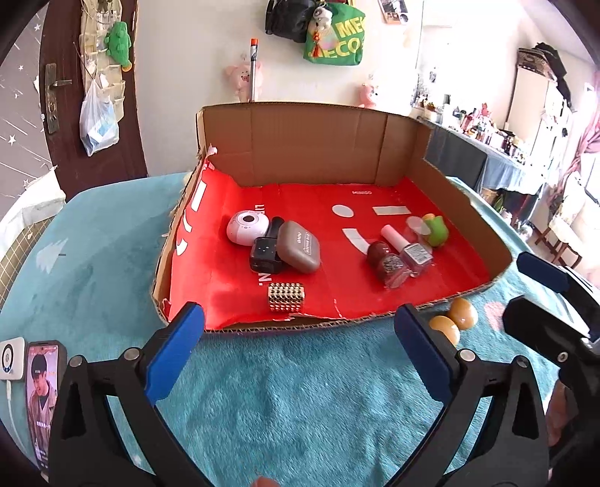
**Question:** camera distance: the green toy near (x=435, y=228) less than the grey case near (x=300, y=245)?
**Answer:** no

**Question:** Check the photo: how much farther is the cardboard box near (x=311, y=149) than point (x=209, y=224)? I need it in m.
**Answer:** 0.088 metres

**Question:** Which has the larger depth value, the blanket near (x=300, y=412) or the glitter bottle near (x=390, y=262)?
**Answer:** the glitter bottle

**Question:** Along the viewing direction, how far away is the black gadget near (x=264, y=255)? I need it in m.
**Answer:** 0.228 metres

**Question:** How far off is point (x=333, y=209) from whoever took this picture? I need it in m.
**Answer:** 0.334 metres

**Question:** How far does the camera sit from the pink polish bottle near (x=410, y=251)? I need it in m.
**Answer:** 0.249 metres

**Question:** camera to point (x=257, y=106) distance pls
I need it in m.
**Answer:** 0.285 metres

